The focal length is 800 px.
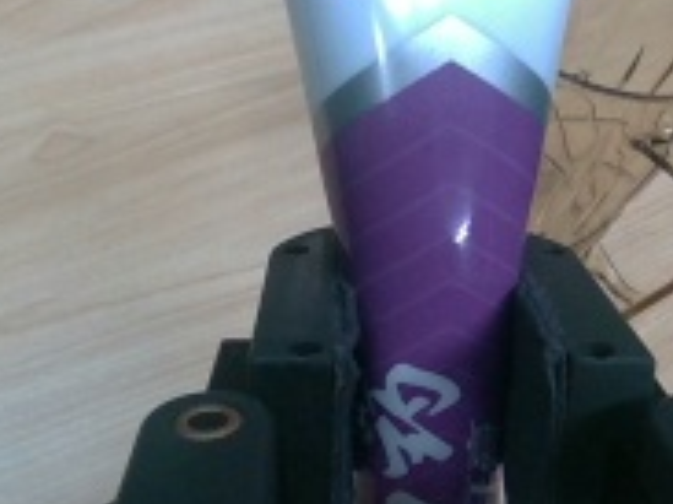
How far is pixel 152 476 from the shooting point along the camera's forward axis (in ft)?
0.214

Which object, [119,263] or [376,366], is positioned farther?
[119,263]

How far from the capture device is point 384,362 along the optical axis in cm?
9.0

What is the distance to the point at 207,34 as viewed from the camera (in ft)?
1.006

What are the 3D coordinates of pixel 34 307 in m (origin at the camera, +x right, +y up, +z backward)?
(-0.091, -0.017, -0.241)

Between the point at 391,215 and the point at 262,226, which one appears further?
the point at 262,226

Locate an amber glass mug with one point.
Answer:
[671,71]

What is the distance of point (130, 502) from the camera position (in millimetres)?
62

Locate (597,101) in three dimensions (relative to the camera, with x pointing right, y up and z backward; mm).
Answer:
(61, 35, -187)

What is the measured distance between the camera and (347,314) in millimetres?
89

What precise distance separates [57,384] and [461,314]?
0.174 m

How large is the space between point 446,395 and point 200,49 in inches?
9.43

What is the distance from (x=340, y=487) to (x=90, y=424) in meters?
0.161

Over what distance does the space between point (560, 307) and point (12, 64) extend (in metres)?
0.256

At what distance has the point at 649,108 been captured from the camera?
0.187 metres

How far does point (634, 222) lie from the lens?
0.290 meters

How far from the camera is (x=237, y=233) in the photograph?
26.4 cm

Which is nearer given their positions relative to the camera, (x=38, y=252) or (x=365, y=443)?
(x=365, y=443)
